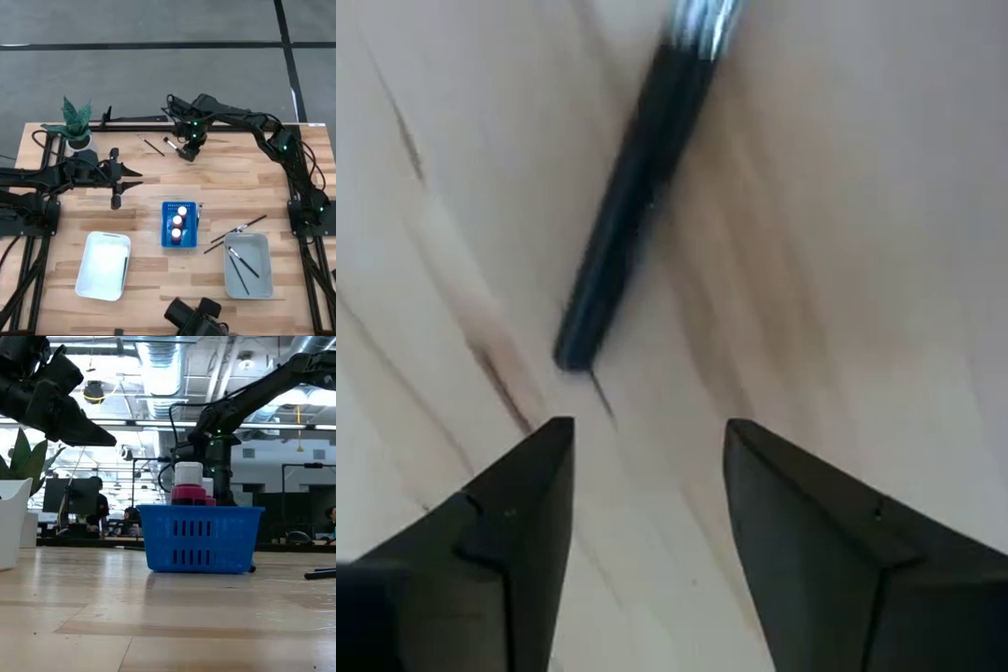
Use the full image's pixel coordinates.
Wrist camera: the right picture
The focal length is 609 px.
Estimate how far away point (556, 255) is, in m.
0.132
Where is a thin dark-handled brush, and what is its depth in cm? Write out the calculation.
Position in the image: (628, 205)
Edges: (614, 170), (664, 191)
Span in pixels = sqrt((664 - 614)**2 + (191 - 170)**2) = 54 px
Actual span ~ 1.1 cm
Distance from the camera = focal length * actual span / span in pixels = 609 * 1.1 / 54 = 12.4 cm
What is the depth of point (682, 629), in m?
0.159
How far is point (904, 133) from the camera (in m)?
0.115
